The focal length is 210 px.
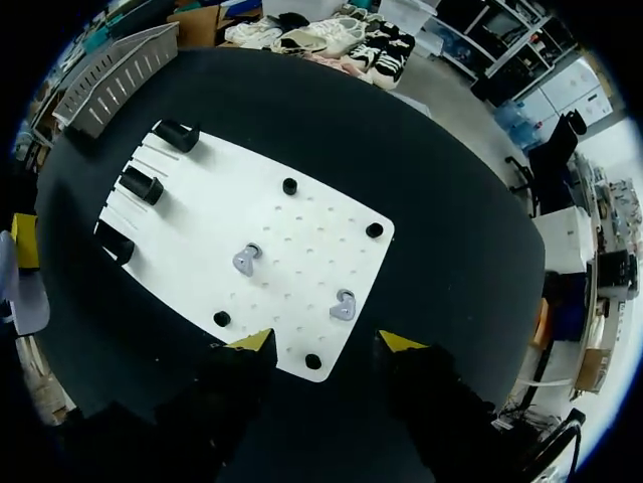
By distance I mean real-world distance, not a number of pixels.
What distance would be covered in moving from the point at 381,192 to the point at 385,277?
0.270 ft

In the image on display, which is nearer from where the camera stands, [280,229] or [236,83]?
[280,229]

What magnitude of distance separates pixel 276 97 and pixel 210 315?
0.24 meters

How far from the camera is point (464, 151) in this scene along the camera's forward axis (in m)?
0.24

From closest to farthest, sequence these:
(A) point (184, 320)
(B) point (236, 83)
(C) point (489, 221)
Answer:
(A) point (184, 320), (B) point (236, 83), (C) point (489, 221)

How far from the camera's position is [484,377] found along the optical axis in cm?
19.9

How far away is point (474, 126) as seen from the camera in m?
1.36

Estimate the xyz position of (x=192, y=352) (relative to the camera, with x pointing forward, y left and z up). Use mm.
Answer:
(149, 121, -91)

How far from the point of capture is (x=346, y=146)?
0.653 ft

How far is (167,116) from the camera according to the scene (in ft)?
0.55

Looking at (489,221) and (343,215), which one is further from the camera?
(489,221)

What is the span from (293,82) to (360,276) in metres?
0.25

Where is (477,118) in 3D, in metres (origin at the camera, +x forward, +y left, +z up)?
(1.406, -1.535, 1.359)

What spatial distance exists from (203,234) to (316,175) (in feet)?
0.38

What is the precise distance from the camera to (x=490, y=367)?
20.3cm

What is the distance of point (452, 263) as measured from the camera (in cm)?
20.4

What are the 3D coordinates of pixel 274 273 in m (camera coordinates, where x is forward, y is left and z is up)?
(0.164, 0.040, -0.016)

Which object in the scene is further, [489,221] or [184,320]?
[489,221]

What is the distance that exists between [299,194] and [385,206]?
0.08 m

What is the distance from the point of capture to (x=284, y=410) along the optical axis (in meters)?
0.16

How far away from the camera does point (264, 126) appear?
0.19 metres

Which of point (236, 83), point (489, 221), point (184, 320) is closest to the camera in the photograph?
point (184, 320)

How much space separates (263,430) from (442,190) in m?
0.33
